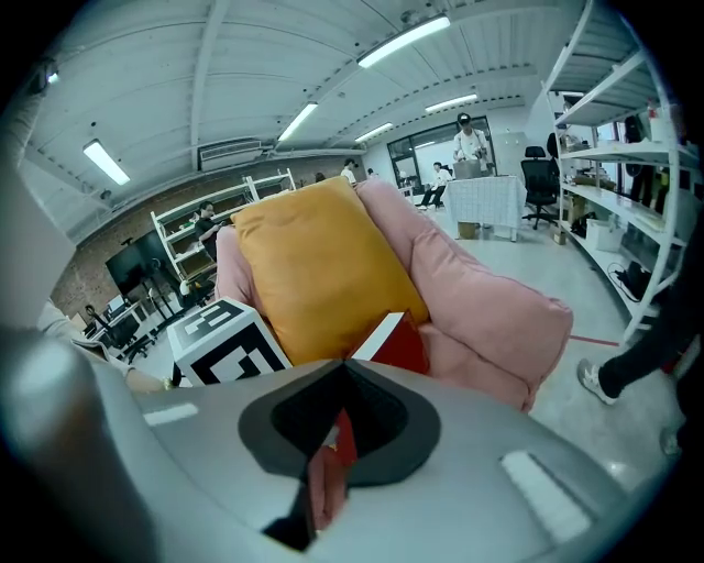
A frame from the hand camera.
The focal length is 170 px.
### What distance separates the point at x=440, y=134 from the camera? Answer in feet. Digits only.
11.9

### How far away does the point at x=294, y=320 sit from the point where this was shot? Answer in feet. Digits only.
1.1

### At what distance from the camera does the point at x=367, y=203 appear? Answer in feet. Digits only.
1.6

### How far is the point at x=278, y=174 from me, looking through this camera? Answer in feet. Digits only.
11.9

### Out of the point at x=389, y=173 and the point at x=363, y=235, which is closer in?
point at x=363, y=235

### I'm checking: the point at x=309, y=136 further than 6 ft from the camera? Write 1 for yes and 0 for no.
1

